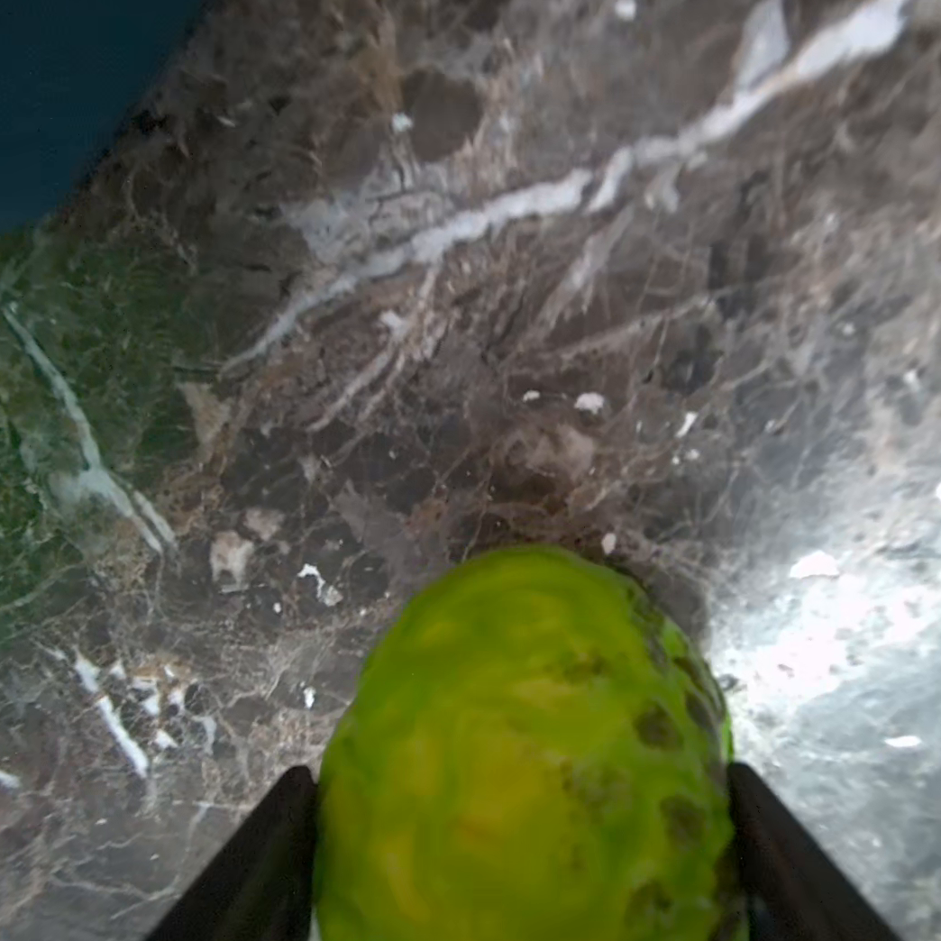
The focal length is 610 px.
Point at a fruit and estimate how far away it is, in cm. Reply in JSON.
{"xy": [527, 855], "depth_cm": 7.0}
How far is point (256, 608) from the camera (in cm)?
15.8
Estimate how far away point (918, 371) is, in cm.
11.0
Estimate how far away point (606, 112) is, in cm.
11.3
